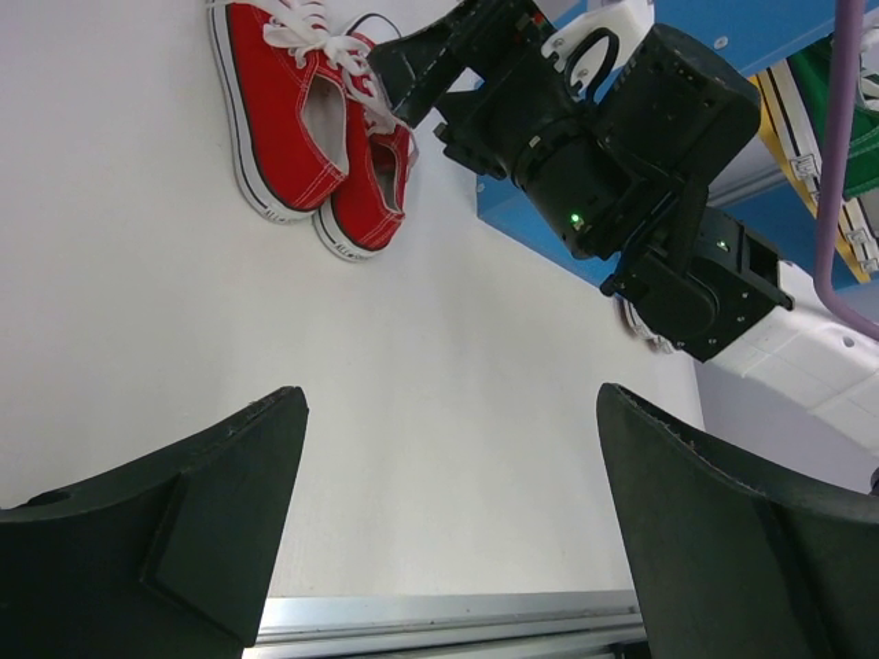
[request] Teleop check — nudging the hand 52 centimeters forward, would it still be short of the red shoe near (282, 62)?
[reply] no
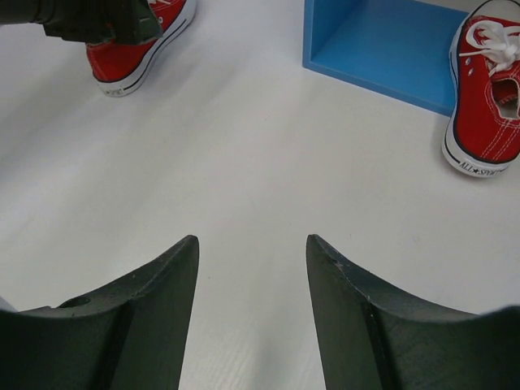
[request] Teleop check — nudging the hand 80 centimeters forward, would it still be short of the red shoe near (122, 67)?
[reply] no
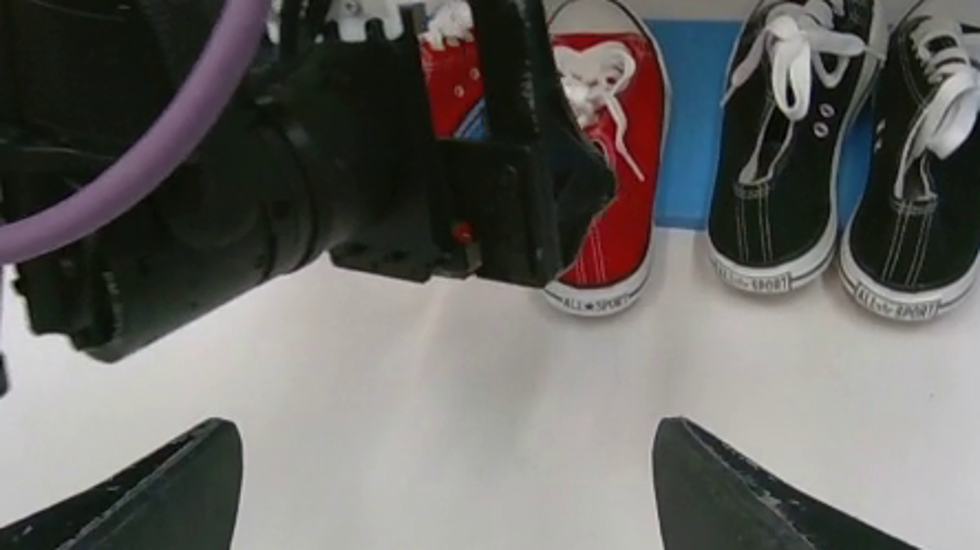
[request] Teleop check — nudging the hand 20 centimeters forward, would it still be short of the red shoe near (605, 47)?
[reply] yes
